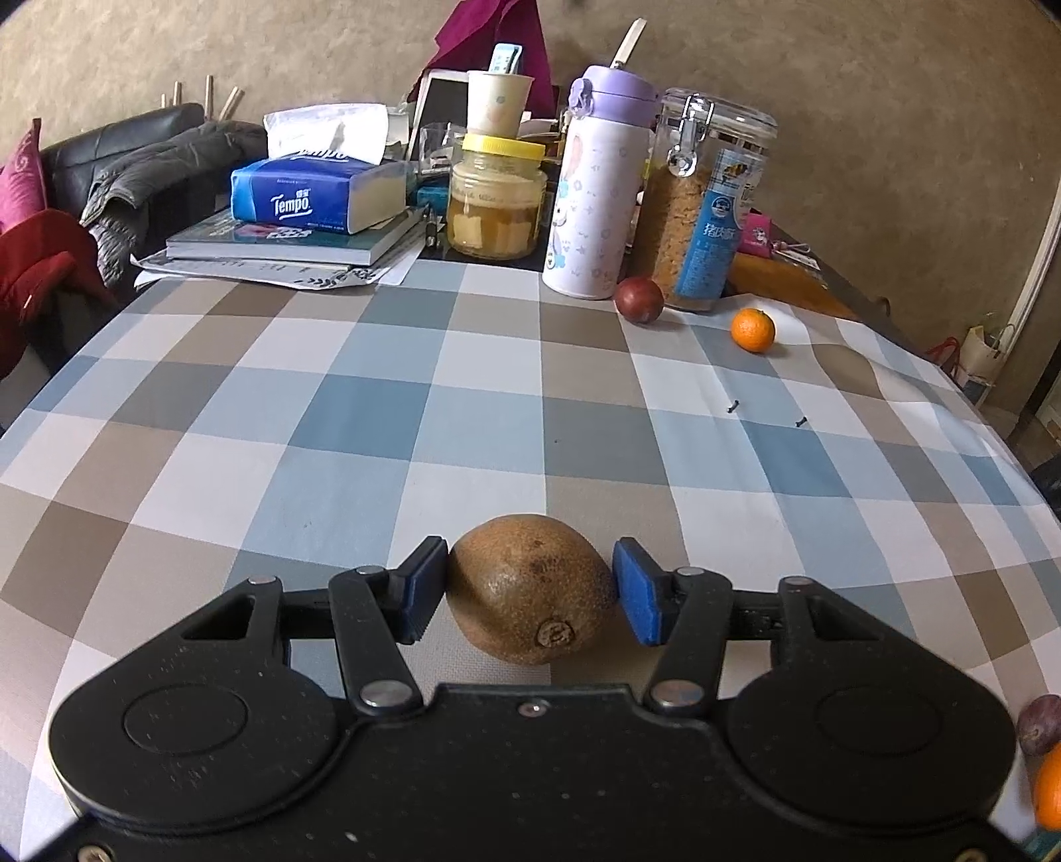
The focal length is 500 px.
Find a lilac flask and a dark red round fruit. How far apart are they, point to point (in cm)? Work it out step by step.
Lilac flask: at (600, 178), depth ≈ 33.2 cm
Dark red round fruit: at (640, 301), depth ≈ 35.8 cm
Difference across the image ≈ 9.5 cm
Depth difference = 35.8 - 33.2 = 2.6 cm
Distance = sqrt(difference across the image^2 + depth difference^2) = sqrt(9.5^2 + 2.6^2) = 9.8 cm
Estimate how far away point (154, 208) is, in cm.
45.1
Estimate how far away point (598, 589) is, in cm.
13.7
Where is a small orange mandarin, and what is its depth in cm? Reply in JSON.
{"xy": [754, 329], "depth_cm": 36.0}
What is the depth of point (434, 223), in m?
0.477
